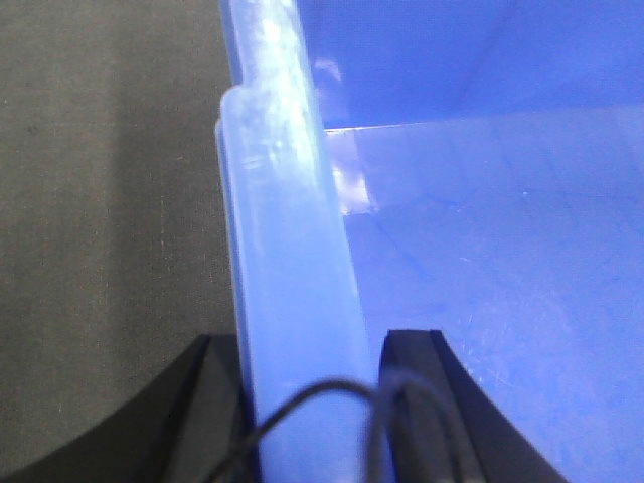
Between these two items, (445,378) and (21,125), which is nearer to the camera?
(445,378)

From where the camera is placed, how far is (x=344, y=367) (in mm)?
92

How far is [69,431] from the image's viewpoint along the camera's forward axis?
1.215 ft

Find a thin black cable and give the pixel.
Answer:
(328,386)

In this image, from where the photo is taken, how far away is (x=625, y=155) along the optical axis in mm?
329

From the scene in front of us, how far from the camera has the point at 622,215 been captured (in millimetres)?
292

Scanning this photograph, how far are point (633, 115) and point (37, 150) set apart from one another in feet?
1.673

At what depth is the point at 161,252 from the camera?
17.65 inches

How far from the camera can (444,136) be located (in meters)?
0.324

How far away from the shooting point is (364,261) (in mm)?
286

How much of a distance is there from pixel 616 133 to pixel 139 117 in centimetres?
42.9

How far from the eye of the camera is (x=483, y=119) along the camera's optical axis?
1.092 feet

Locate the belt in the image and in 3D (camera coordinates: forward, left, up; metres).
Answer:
[101,201], at (0.472, 0.198, 0.017)

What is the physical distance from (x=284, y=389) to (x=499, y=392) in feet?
0.721

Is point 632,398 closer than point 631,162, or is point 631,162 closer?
point 632,398

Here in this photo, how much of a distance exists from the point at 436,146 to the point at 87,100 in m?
0.385

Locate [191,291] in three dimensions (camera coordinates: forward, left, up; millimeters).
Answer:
(431, 103, -62)

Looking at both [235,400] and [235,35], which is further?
[235,35]

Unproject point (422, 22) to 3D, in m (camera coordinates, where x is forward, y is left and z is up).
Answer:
(0.238, -0.053, 0.094)
